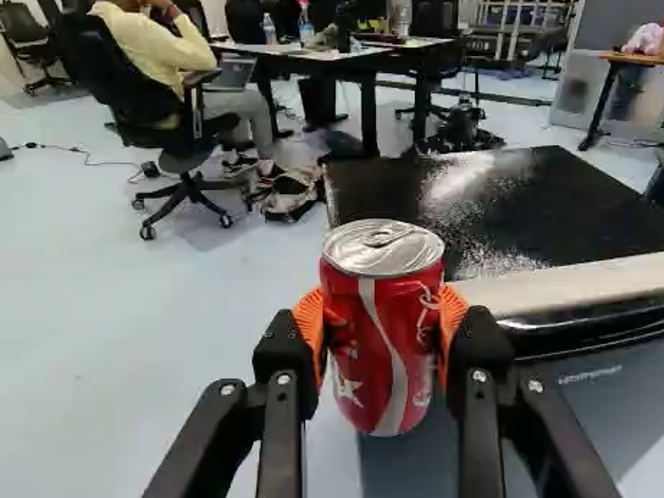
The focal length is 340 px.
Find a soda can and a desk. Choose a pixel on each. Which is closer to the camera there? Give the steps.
Soda can: at (379, 354), depth ≈ 15.9 cm
Desk: at (327, 59), depth ≈ 173.4 cm
Comparison: 15.9 < 173.4
Closer: soda can
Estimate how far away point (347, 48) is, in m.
1.899
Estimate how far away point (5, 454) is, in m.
0.927
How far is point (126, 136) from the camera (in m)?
1.616
